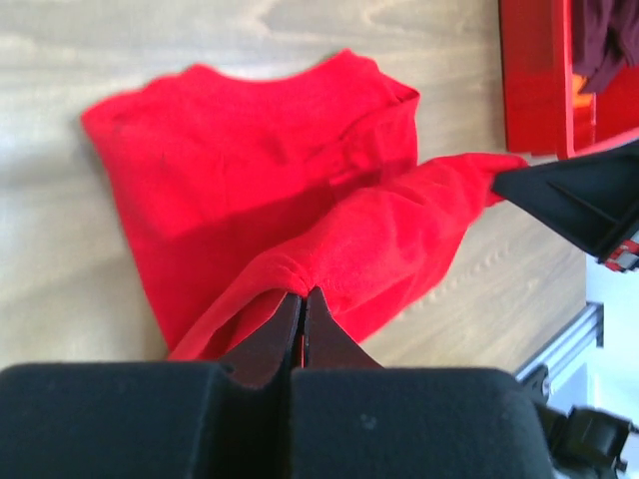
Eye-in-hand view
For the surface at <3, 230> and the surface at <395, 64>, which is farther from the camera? surface at <395, 64>
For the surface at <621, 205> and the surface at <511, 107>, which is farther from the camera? surface at <511, 107>
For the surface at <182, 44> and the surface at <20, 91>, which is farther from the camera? surface at <182, 44>
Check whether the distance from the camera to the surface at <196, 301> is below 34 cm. Yes.
